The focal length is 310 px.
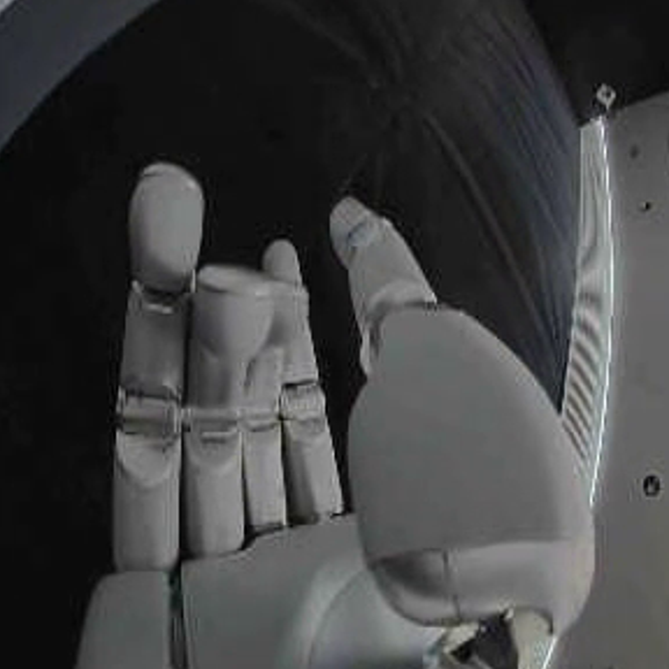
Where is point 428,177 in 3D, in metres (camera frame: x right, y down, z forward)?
(0.277, -0.372, 0.854)

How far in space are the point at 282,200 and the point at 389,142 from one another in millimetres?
369

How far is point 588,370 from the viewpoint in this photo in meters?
1.372

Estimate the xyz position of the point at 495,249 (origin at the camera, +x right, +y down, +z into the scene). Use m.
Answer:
(0.590, -0.250, 1.037)

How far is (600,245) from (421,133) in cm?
165.0

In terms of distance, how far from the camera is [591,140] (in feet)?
6.156

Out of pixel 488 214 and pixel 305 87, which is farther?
pixel 488 214

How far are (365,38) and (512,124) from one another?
34.16 inches

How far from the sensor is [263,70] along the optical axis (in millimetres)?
575

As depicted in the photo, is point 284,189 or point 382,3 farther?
point 382,3

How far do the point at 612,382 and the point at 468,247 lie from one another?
130.9cm

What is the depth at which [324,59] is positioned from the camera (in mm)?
665

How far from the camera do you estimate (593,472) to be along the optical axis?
1.249m

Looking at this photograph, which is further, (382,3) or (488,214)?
(488,214)

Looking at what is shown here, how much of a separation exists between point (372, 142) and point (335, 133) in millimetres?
117

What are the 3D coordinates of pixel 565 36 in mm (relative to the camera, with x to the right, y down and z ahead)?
(1838, -1920, 1638)

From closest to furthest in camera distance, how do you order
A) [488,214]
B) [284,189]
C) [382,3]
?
[284,189] < [382,3] < [488,214]

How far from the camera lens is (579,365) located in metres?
1.383

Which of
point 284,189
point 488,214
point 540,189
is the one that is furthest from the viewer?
point 540,189

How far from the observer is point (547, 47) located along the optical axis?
1703mm

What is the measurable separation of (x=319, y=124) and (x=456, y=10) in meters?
1.008

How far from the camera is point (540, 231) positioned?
1.271 metres

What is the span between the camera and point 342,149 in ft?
2.257
